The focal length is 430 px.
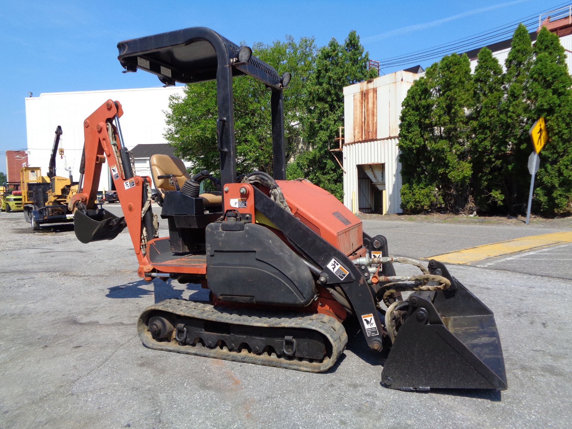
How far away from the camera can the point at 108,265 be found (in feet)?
29.1

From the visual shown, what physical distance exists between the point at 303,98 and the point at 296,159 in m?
4.05

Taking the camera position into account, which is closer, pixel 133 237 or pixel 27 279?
pixel 133 237

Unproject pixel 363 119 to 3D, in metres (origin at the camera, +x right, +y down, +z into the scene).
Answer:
(3.87, -4.73, 21.23)

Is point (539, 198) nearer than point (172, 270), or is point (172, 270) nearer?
point (172, 270)

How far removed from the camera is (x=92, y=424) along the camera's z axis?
2887 millimetres

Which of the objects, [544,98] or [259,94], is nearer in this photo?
[544,98]

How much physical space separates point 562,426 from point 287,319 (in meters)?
2.03

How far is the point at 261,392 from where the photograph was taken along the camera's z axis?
329cm

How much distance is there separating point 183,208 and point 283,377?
188 cm

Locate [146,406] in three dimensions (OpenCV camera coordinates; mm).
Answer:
(-1023, 1402, 3127)

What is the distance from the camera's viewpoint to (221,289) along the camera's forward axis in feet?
12.2

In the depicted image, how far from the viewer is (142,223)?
466cm

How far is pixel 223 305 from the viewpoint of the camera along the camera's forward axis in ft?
13.5

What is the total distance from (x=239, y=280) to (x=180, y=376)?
0.94 metres

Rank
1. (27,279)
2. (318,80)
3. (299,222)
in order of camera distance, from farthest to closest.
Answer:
1. (318,80)
2. (27,279)
3. (299,222)

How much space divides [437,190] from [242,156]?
12.1 metres

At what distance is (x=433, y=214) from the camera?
1795 centimetres

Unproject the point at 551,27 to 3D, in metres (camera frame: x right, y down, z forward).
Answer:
(14.87, -10.47, 23.94)

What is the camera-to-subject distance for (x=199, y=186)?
4.41 metres

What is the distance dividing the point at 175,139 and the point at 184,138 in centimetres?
137

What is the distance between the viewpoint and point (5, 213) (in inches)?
1161

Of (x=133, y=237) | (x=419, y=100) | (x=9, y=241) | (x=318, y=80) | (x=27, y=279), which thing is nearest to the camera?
(x=133, y=237)
